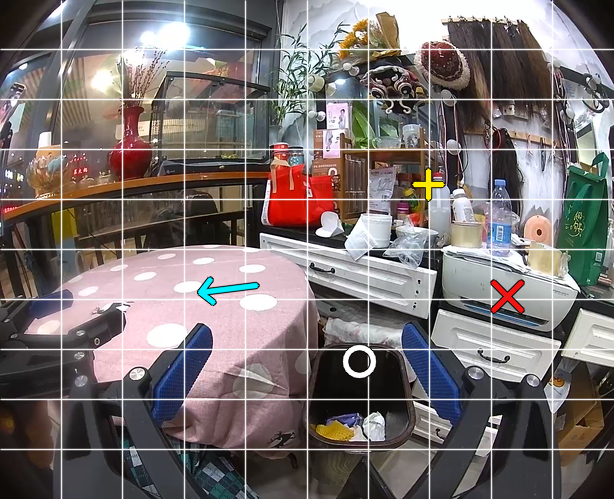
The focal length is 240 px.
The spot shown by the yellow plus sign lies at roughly 0.760 meters from the camera.
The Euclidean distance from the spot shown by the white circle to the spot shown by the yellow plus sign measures 0.654 meters.
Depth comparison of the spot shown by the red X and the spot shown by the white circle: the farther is the spot shown by the white circle.
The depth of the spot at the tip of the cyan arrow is 0.479 meters.
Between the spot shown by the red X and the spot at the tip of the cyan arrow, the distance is 0.728 meters.
